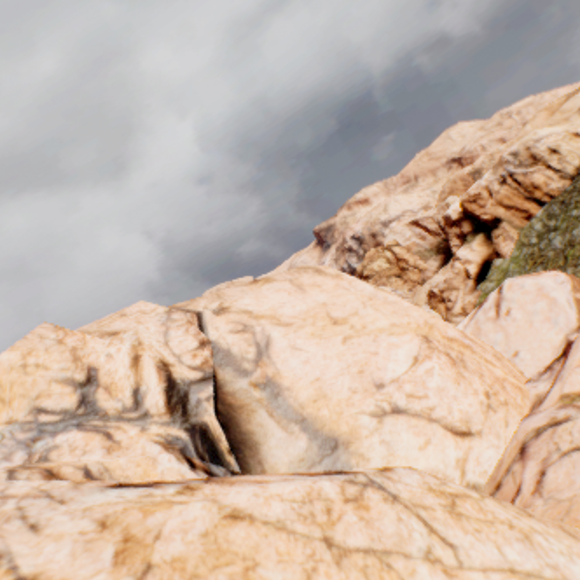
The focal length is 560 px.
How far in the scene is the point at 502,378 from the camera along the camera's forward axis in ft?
50.3

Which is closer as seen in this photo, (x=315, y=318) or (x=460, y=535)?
(x=460, y=535)

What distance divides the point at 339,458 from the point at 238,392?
2761 millimetres

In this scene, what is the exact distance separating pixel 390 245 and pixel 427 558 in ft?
196

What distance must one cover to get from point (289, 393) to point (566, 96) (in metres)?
56.6

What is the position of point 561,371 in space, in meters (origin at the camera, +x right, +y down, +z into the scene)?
(6.76, 2.01, 14.58)

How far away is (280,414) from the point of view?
12.7m

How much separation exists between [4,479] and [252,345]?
25.8 ft

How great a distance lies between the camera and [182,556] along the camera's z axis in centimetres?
505

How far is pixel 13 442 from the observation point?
9.08 m

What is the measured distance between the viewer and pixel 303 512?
20.4ft

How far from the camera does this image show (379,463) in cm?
1210

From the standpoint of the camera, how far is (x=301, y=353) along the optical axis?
47.5 feet

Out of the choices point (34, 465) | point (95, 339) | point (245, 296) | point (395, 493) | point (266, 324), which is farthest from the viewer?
point (245, 296)

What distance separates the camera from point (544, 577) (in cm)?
632

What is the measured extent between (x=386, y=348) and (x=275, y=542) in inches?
390

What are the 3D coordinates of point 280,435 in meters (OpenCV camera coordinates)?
(-0.25, 3.15, 12.26)

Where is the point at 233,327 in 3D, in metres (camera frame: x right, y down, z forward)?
(-1.58, 0.99, 15.07)

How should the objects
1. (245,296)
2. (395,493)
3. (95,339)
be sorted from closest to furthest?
(395,493) → (95,339) → (245,296)

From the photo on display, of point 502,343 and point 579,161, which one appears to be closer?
point 502,343

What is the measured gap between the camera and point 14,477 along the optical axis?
24.3 feet

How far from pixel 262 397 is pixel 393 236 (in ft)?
180
